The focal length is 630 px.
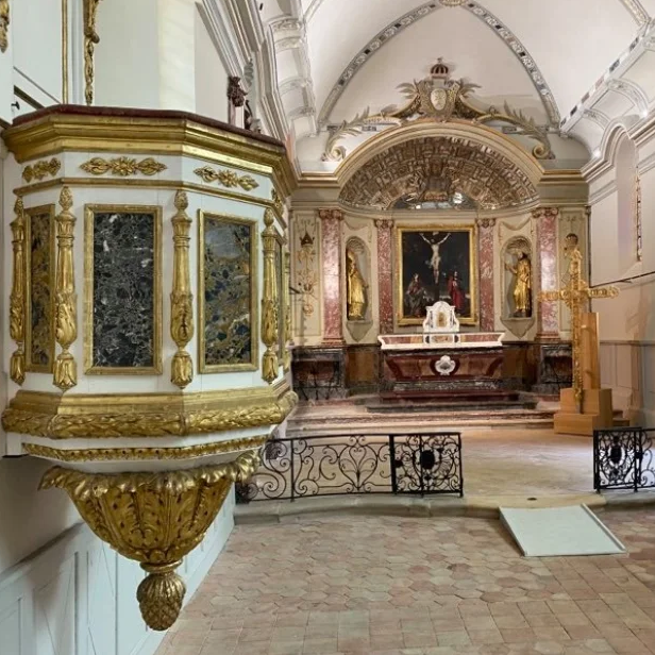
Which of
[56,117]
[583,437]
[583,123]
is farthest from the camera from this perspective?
[583,123]

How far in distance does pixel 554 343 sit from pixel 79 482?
1151 cm

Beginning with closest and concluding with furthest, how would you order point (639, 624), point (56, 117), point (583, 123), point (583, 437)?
point (56, 117)
point (639, 624)
point (583, 437)
point (583, 123)

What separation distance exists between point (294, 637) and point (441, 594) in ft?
3.58

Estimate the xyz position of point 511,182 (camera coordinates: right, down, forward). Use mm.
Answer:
(3885, -3057, 13178)

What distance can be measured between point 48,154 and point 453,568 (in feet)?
13.0

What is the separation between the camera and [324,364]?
12210 mm

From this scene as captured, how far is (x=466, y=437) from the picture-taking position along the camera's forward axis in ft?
31.3

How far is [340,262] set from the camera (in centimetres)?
1261

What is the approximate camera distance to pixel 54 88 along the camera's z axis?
9.08ft

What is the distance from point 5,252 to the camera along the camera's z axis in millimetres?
2270

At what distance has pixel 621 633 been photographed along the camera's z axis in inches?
143

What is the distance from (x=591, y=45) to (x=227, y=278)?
413 inches

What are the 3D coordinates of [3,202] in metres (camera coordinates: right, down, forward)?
(-1.17, -0.45, 2.27)

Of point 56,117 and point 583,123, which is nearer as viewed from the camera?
point 56,117

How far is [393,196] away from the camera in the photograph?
1357 centimetres

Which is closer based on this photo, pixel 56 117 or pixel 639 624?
pixel 56 117

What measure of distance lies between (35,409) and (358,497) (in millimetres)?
4390

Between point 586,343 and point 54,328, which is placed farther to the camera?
point 586,343

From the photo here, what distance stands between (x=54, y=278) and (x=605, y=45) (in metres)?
10.7

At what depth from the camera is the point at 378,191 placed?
44.1 ft

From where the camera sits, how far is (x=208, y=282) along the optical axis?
2.27 m

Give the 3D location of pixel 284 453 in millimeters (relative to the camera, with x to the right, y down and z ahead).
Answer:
(-549, 1608, 7987)
